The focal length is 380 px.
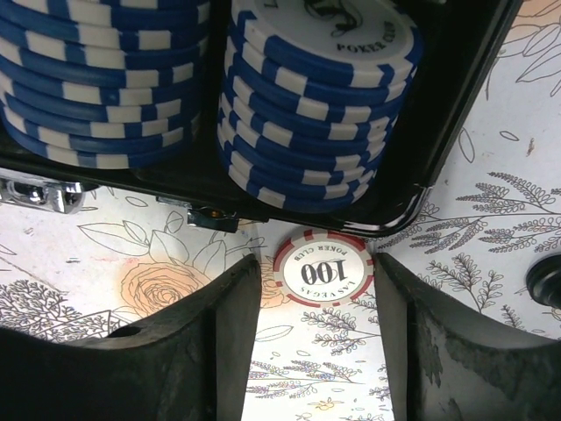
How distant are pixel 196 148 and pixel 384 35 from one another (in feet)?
0.152

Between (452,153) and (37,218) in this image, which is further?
(37,218)

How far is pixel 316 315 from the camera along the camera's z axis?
0.551 feet

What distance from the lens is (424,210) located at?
0.438 ft

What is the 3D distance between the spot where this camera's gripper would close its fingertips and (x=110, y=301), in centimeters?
9.2

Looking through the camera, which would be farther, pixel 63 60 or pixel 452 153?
pixel 452 153

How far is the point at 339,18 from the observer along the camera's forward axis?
0.073 metres

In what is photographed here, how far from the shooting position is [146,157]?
81mm

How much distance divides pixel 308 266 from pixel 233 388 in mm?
56

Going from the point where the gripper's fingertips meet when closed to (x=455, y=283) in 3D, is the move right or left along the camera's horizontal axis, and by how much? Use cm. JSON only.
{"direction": "right", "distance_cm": 5.9}

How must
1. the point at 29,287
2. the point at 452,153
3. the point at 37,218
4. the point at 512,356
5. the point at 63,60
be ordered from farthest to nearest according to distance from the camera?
the point at 29,287 > the point at 37,218 > the point at 452,153 > the point at 63,60 > the point at 512,356

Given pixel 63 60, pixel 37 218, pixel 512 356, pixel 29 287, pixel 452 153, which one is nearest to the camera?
pixel 512 356

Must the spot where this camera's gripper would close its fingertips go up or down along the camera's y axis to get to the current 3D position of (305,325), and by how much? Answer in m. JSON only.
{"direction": "down", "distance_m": 0.033}

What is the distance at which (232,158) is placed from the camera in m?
0.081

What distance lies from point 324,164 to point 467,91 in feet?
0.110

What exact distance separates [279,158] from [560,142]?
101 millimetres

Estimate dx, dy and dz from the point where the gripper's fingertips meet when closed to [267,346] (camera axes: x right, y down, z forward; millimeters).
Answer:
(-20, 45, 34)

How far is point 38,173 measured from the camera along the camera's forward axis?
0.288ft

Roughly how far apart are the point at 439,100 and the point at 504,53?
0.147 ft

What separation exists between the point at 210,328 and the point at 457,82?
7.3cm

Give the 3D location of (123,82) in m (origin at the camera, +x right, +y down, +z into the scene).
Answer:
(-0.028, -0.023, 0.070)

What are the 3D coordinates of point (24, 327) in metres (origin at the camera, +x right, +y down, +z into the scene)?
(-0.116, 0.053, 0.183)

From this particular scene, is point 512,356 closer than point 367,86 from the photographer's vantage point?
Yes

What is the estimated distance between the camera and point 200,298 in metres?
0.099

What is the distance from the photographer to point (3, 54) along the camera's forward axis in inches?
2.74

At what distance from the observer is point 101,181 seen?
0.087 meters

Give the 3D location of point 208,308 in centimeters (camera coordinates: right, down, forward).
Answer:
(-1.7, 2.3, 9.1)
